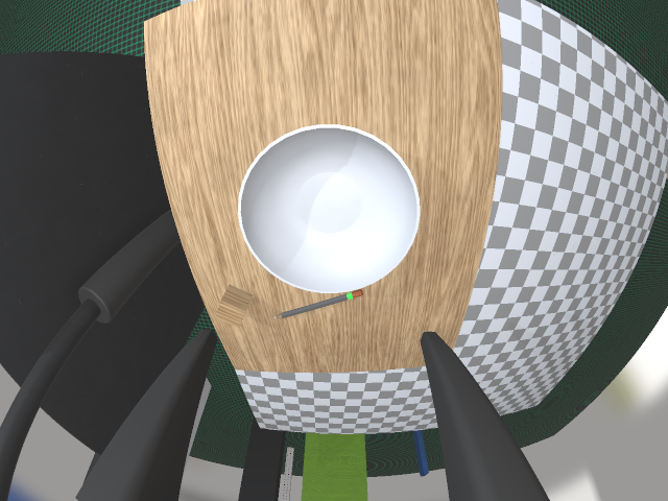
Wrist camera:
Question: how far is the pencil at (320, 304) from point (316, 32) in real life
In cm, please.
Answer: 31.9 centimetres

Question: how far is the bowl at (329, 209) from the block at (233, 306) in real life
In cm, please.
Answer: 17.1 centimetres

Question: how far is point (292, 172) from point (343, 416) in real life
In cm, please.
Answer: 53.9 centimetres

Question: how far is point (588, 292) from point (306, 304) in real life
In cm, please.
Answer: 54.0 centimetres

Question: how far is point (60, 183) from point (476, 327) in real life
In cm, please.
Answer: 79.3 centimetres

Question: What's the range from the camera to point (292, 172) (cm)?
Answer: 26.8 centimetres

